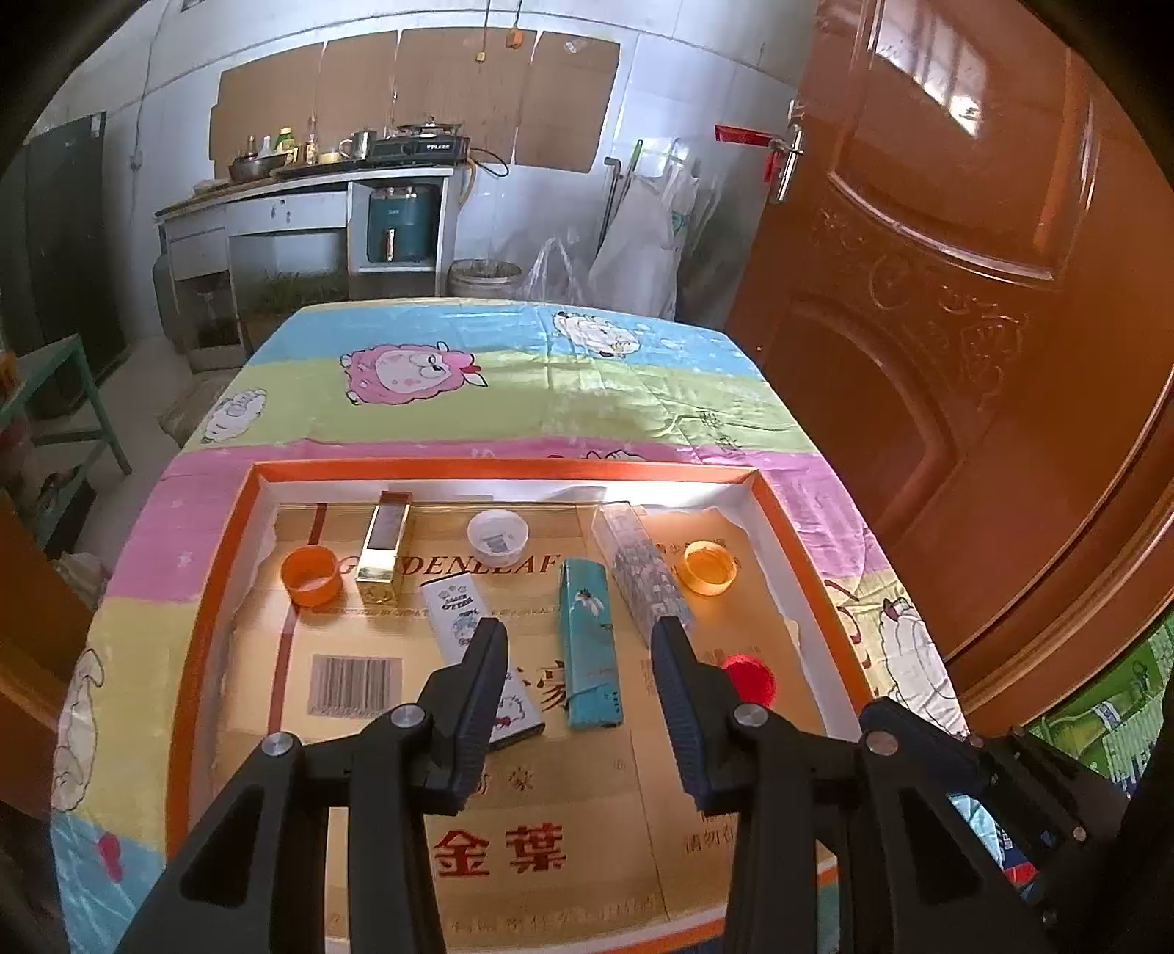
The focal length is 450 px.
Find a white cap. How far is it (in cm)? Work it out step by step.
Pixel: (497, 533)
Edge pixels: (467, 539), (529, 539)
Apparent size = 529 - 467 = 62 px
Real size: about 3.1 cm
Depth = focal length * real size / apparent size = 450 * 3.1 / 62 = 22.5 cm
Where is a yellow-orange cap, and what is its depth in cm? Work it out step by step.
Pixel: (709, 567)
Edge pixels: (682, 558), (734, 581)
Apparent size = sqrt((734 - 682)^2 + (581 - 558)^2) = 57 px
Real size: about 3.1 cm
Depth = focal length * real size / apparent size = 450 * 3.1 / 57 = 24.5 cm
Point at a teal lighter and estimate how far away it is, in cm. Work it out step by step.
Pixel: (588, 646)
Edge pixels: (560, 645), (614, 640)
Apparent size = sqrt((614 - 560)^2 + (645 - 640)^2) = 54 px
Real size: about 2.3 cm
Depth = focal length * real size / apparent size = 450 * 2.3 / 54 = 19.2 cm
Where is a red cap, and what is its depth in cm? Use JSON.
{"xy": [753, 679], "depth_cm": 18.8}
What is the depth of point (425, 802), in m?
0.065
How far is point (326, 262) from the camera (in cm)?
137.1
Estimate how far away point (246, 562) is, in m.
0.181
